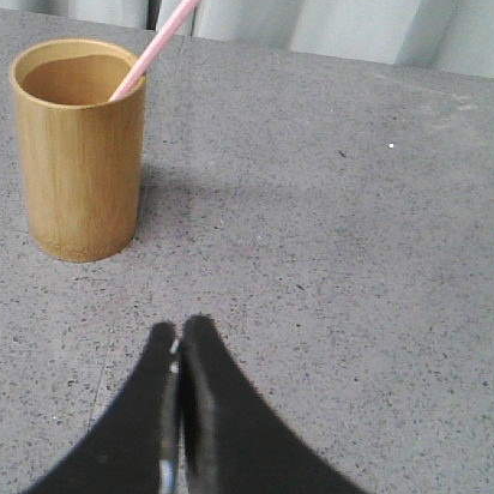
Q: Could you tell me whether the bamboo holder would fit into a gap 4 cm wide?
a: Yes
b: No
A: b
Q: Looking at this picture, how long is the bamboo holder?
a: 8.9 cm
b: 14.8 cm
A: b
